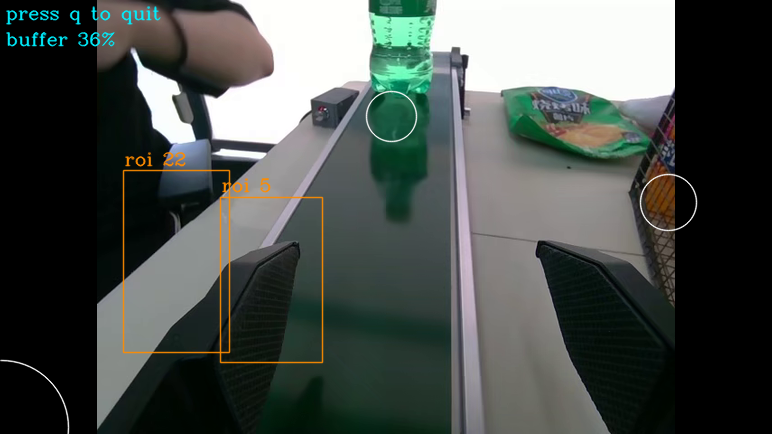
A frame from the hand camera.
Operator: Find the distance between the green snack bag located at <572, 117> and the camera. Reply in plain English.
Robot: The distance from the camera to the green snack bag located at <572, 117> is 16.9 in.
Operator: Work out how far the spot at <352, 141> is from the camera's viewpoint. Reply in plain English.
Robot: The camera sees the spot at <352, 141> at a depth of 10.4 in.
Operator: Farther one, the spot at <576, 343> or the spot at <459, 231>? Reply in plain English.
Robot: Comparing the spot at <576, 343> with the spot at <459, 231>, the object at greater depth is the spot at <459, 231>.
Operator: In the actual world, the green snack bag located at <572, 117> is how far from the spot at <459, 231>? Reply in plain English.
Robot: A straight line from the green snack bag located at <572, 117> to the spot at <459, 231> would be 13.5 in long.
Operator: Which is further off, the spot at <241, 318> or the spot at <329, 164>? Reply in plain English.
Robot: Comparing how far the spot at <241, 318> and the spot at <329, 164> are from the camera, the farther is the spot at <329, 164>.
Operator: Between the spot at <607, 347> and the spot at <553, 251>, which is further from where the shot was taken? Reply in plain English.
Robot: Between the spot at <553, 251> and the spot at <607, 347>, the greater distance from the camera belongs to the spot at <553, 251>.
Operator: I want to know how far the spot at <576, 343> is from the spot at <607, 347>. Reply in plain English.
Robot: The real-world distance between the spot at <576, 343> and the spot at <607, 347> is approximately 0.5 in.
